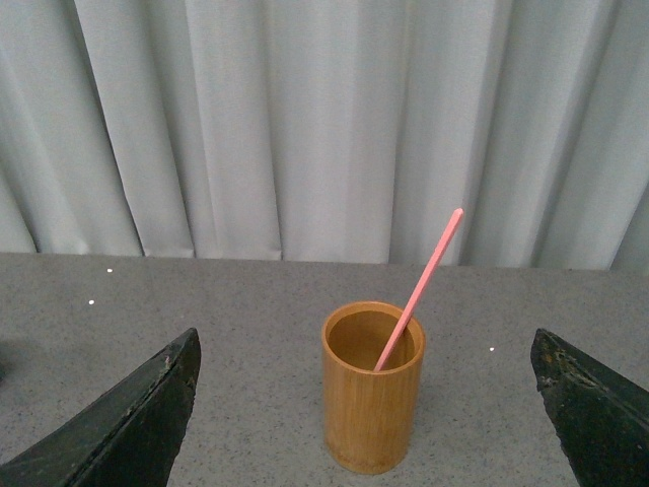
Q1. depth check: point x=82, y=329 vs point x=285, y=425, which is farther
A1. point x=82, y=329

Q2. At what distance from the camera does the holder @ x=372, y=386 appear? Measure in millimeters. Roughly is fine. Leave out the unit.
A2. 291

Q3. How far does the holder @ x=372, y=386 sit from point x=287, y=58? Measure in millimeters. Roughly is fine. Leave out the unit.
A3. 417

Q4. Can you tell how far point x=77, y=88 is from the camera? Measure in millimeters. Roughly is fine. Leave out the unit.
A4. 521

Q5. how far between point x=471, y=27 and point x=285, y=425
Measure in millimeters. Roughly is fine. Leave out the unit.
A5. 491

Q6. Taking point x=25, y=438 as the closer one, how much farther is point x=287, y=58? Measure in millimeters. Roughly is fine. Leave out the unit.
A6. 131

